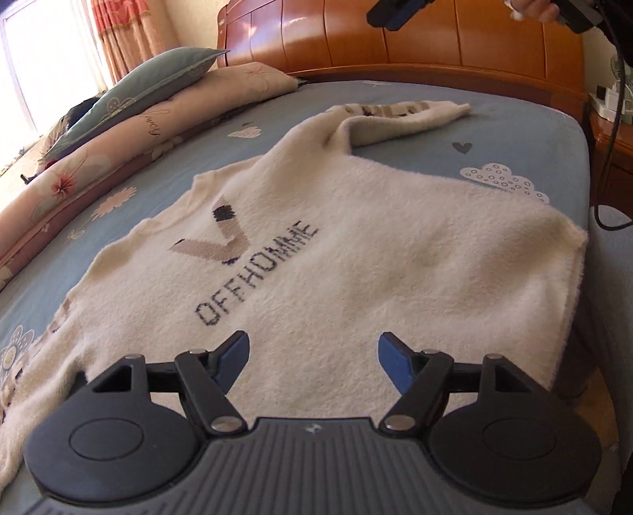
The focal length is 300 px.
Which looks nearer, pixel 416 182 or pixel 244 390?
pixel 244 390

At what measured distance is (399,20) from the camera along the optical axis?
0.164 metres

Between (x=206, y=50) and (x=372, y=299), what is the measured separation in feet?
3.383

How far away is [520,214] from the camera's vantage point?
0.254 metres

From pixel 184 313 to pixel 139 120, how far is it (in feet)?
2.537

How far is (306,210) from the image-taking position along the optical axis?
0.342m

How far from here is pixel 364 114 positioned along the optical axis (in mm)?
502

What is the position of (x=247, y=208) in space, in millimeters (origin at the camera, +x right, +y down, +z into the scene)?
(-86, -76, 372)

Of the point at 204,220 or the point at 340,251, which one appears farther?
the point at 204,220

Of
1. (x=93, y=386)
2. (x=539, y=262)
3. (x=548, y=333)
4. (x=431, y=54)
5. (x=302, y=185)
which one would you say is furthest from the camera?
(x=431, y=54)

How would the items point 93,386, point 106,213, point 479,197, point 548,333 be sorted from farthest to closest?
point 106,213
point 479,197
point 548,333
point 93,386

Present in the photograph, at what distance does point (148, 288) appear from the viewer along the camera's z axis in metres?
0.310

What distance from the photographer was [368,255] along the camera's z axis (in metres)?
0.268

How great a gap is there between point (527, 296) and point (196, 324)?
29.5cm

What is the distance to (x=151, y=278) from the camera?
0.324 m

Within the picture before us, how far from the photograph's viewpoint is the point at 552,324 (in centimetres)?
17.4

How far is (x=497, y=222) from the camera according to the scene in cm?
26.0

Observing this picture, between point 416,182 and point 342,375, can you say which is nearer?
point 342,375

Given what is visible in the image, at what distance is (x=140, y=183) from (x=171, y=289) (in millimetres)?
532

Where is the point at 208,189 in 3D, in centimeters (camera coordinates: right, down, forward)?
(-16.9, -12.5, 44.4)

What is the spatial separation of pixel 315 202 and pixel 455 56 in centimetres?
73.0

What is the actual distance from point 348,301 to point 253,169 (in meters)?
0.276

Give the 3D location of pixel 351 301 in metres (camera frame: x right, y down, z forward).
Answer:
(0.031, 0.028, 0.236)
